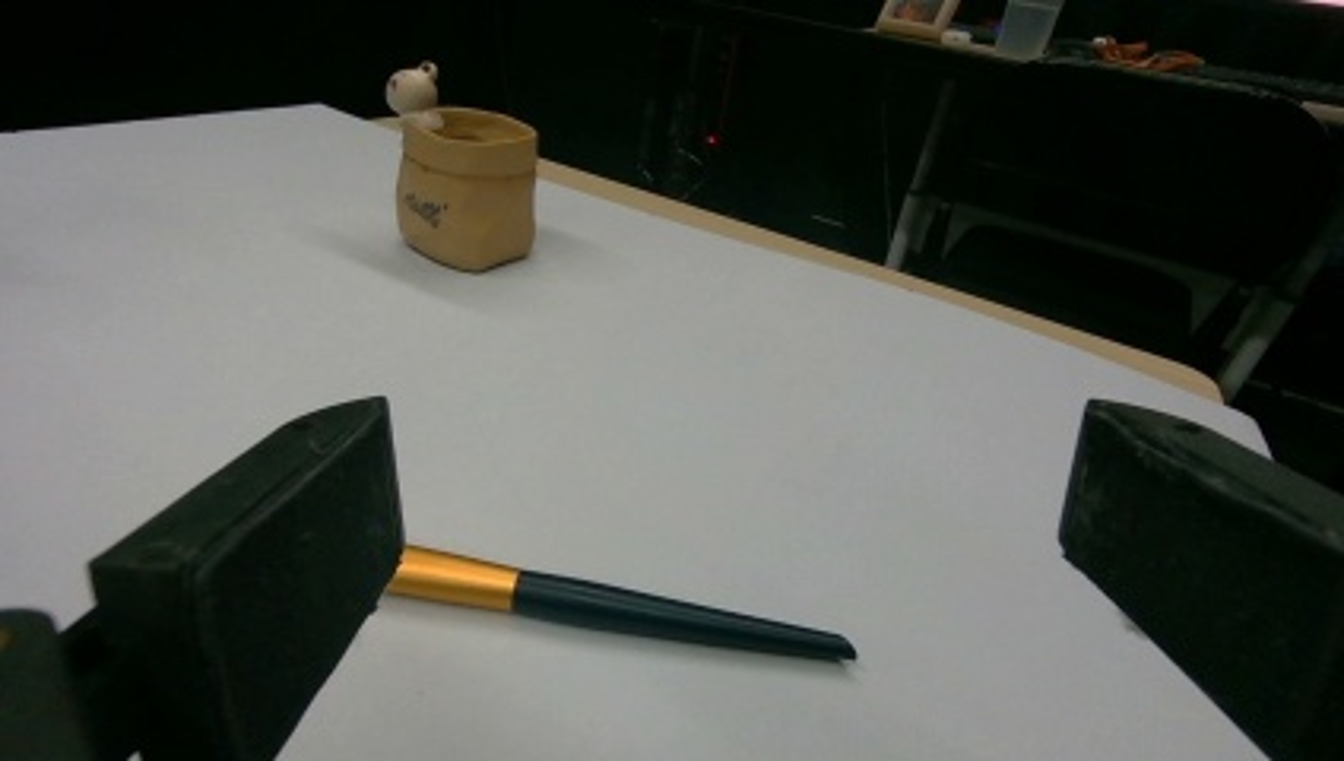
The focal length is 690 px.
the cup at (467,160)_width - 7.9cm
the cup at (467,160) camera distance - 36.8cm
